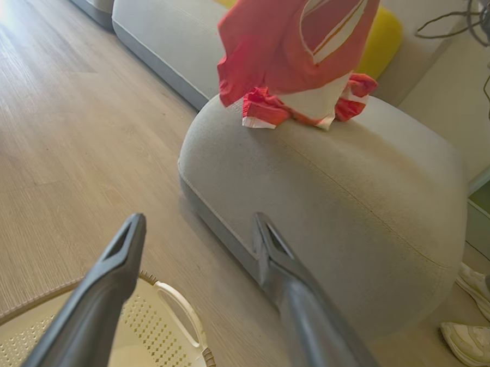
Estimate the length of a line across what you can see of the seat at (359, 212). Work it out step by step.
Physical size ≈ 53.3 cm
Opposite edges: (194, 119), (457, 267)
Size in the image = √((457 − 194)² + (267 − 119)²) = 302 px
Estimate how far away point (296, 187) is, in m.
0.47
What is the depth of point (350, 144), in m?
0.49
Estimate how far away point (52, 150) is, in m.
0.73
